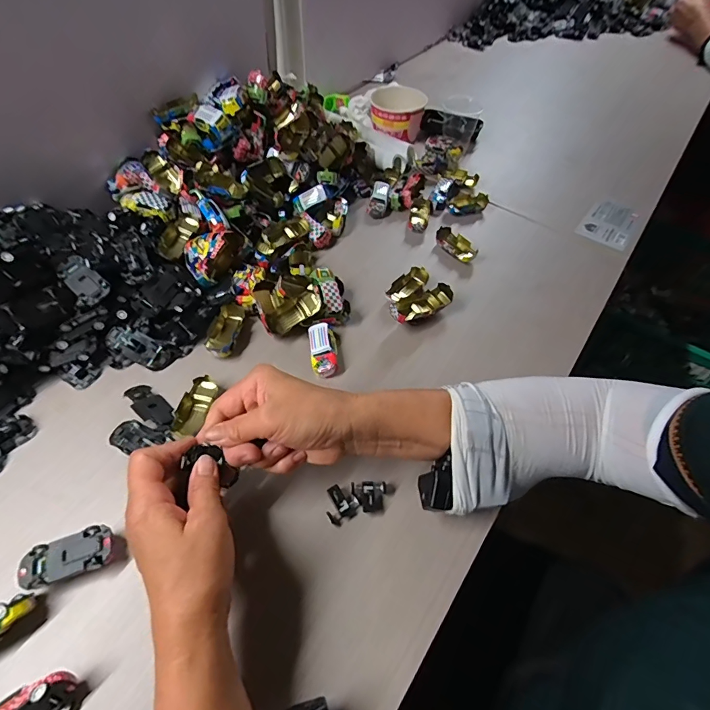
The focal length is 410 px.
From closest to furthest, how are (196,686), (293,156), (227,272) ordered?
(196,686)
(227,272)
(293,156)

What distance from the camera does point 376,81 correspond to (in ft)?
2.637

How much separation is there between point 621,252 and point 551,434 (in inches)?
13.53

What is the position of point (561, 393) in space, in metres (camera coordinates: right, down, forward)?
(0.172, 0.032, 0.338)

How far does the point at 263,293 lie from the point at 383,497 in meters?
0.260

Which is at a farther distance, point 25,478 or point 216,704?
point 25,478

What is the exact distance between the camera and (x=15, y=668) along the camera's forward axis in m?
0.280

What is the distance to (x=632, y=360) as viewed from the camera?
0.954 meters

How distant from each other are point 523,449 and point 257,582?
0.235 metres

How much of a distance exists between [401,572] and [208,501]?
168 mm

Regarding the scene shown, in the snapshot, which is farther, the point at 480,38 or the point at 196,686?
the point at 480,38

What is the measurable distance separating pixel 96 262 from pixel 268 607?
1.200 ft

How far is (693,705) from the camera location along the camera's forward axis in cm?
18.5

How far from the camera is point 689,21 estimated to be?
61.1 centimetres

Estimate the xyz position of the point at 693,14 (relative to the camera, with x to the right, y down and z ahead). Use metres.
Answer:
(0.500, -0.503, 0.600)

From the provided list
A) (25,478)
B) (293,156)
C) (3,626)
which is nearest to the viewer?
(3,626)

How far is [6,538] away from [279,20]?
719mm

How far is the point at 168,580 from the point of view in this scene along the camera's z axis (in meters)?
0.237

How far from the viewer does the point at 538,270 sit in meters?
0.531

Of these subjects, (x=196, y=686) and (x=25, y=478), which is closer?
(x=196, y=686)

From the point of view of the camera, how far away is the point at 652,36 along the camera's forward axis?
0.671 meters

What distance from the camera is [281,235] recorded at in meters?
0.535

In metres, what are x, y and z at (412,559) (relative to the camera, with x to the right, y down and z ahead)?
(0.047, 0.168, 0.334)
